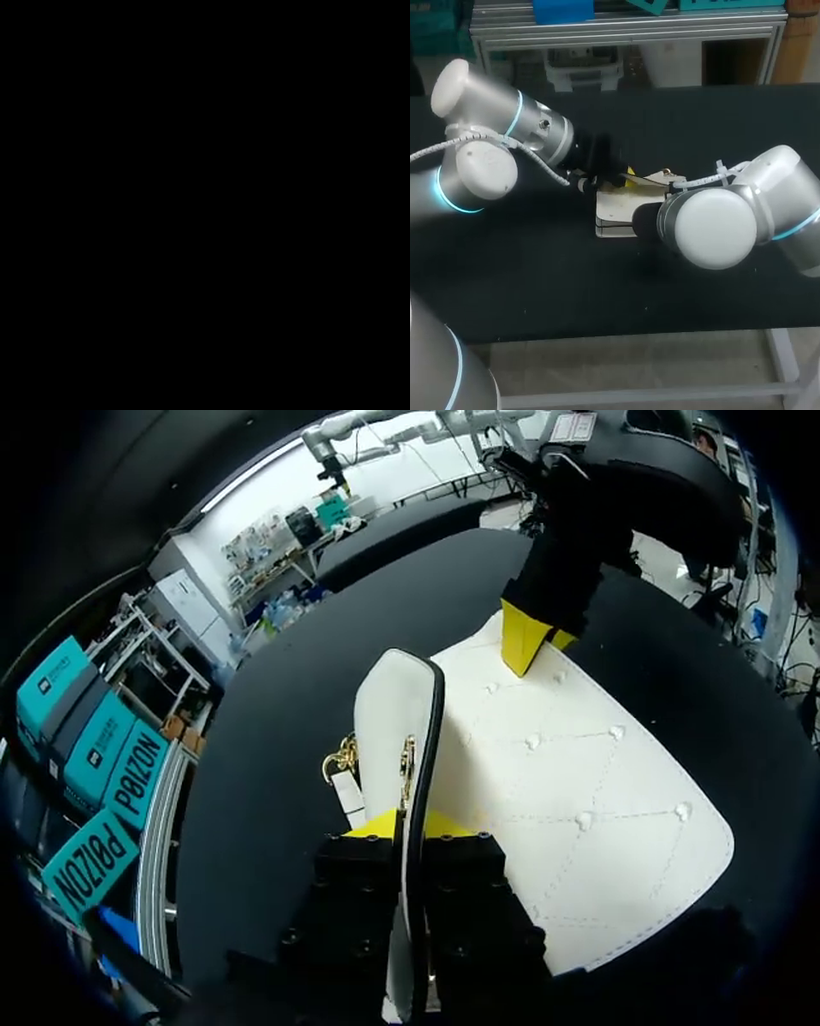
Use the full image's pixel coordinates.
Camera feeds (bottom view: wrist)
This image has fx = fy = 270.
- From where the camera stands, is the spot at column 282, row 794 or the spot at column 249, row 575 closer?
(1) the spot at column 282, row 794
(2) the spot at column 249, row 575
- 1
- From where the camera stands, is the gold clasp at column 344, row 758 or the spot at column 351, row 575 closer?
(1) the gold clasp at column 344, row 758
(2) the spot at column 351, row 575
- 1
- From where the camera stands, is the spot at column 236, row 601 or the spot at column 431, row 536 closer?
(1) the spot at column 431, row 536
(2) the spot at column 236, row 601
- 1
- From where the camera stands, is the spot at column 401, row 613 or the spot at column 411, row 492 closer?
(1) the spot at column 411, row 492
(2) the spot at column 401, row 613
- 2
